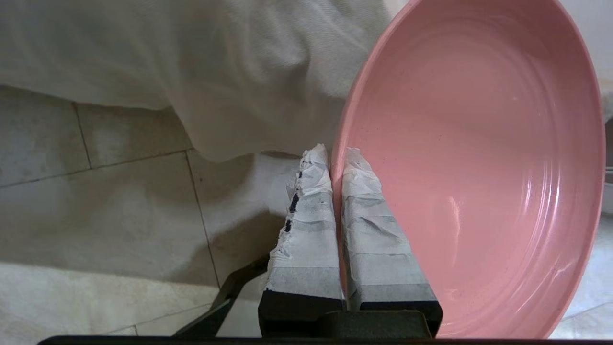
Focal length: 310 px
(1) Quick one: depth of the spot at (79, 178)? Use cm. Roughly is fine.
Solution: Approximately 62 centimeters.
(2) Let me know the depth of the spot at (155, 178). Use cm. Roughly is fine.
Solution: Approximately 65 centimeters.
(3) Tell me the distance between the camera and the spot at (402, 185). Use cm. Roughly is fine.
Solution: Approximately 17 centimeters.
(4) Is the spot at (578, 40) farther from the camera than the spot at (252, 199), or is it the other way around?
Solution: The spot at (252, 199).
